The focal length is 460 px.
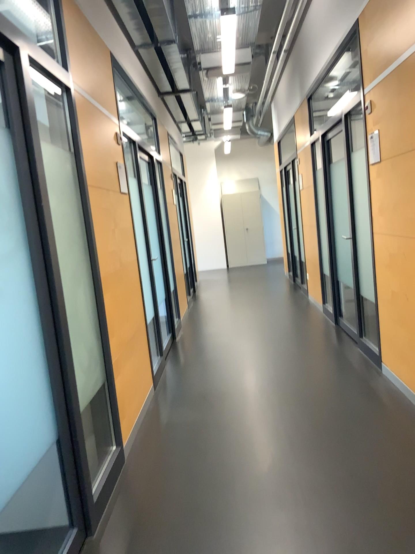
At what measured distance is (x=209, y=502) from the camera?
2182 millimetres

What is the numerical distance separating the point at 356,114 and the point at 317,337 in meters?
2.19

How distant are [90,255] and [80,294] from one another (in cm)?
28

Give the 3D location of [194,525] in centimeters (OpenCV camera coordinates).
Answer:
(-6, 109, 202)

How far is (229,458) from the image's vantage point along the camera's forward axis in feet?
8.41

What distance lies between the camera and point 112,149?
10.5 ft

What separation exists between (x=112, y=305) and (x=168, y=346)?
1.95 m

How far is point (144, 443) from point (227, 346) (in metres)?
1.99

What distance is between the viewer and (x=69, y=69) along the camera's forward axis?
2.42 metres

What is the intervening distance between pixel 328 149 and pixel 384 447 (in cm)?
302

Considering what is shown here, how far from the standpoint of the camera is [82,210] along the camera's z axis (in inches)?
96.7

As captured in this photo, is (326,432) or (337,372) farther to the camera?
(337,372)

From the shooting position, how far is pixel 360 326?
14.8 ft

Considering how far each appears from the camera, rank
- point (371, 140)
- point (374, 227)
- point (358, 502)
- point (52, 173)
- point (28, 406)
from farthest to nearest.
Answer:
1. point (374, 227)
2. point (371, 140)
3. point (52, 173)
4. point (358, 502)
5. point (28, 406)

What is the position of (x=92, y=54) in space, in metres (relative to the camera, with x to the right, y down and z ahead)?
(-0.75, -1.43, 3.00)

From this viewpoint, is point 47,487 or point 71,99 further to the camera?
point 71,99

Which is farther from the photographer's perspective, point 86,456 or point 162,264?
point 162,264

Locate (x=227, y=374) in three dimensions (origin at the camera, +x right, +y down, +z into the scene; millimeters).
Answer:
(158, 840, 3928)

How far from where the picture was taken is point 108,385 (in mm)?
2594

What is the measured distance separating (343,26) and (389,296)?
2.29m

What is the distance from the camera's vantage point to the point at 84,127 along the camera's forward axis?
2.56m

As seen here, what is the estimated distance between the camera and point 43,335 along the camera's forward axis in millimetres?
1850

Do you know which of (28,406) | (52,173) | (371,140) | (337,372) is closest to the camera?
(28,406)
